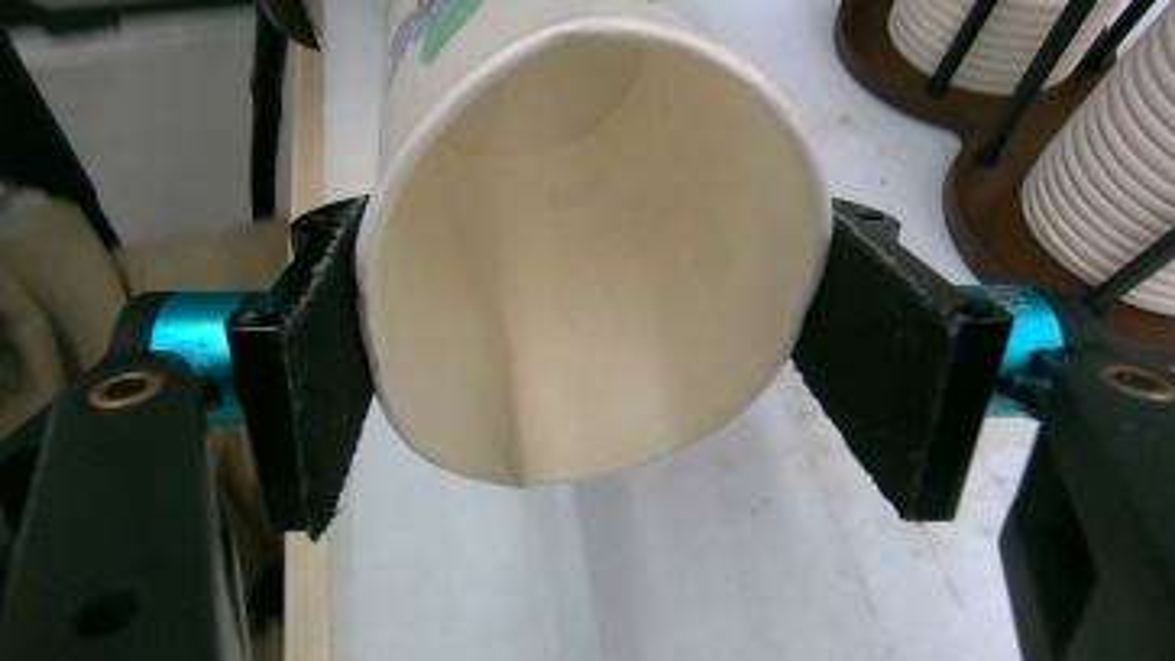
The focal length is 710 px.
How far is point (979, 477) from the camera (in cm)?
20.0
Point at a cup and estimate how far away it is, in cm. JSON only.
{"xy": [590, 221], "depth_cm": 13.0}
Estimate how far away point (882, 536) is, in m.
0.193
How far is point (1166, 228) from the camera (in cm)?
19.2
